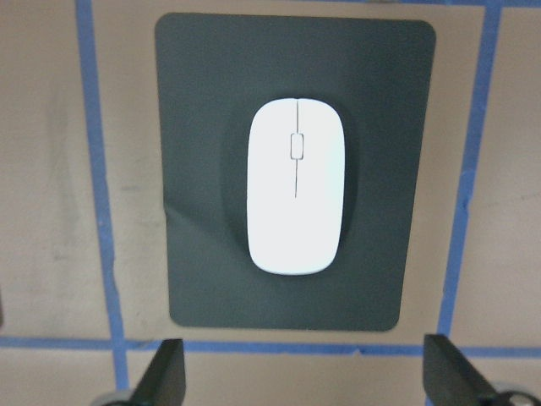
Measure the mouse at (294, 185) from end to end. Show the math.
Actual size ≈ 11.2 cm
Edge pixels: (291, 275), (298, 98)
Size in pixels = √((298 − 291)² + (275 − 98)²) = 177 px
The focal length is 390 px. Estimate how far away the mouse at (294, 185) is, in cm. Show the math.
Depth = focal length × actual size ÷ size in pixels = 390 × 11.2 ÷ 177 = 24.7 cm
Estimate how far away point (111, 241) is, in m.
0.268
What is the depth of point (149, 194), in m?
0.258
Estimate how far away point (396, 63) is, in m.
0.236
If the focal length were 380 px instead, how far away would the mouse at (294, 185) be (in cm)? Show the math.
Depth = focal length × actual size ÷ size in pixels = 380 × 11.2 ÷ 177 = 24.0 cm
